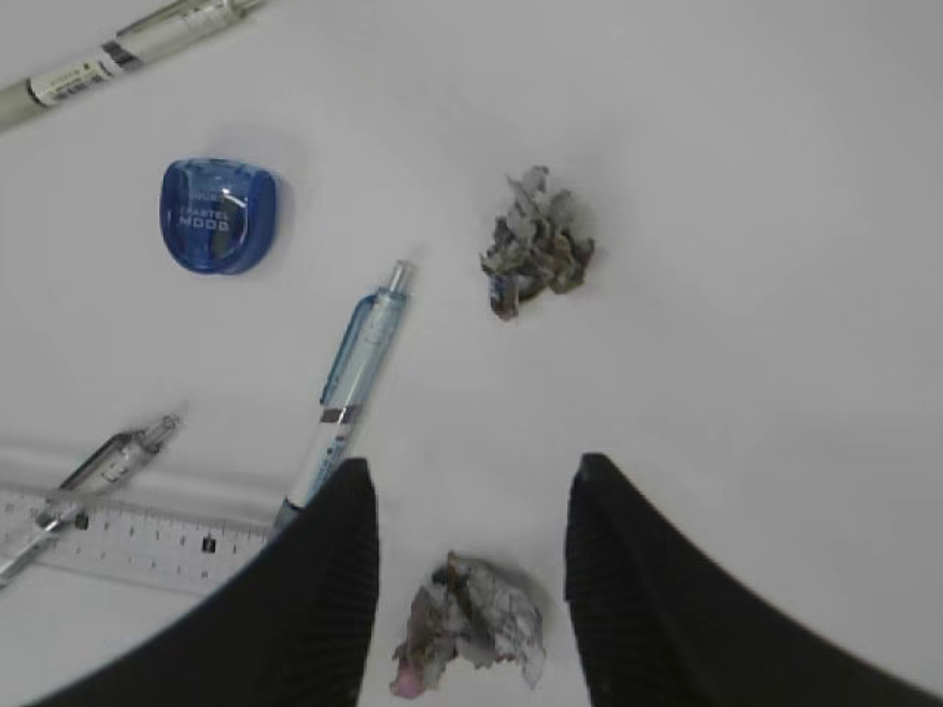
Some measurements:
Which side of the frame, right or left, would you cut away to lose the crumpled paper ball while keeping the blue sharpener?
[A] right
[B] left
A
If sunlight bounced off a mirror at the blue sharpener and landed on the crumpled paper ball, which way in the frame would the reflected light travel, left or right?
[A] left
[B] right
B
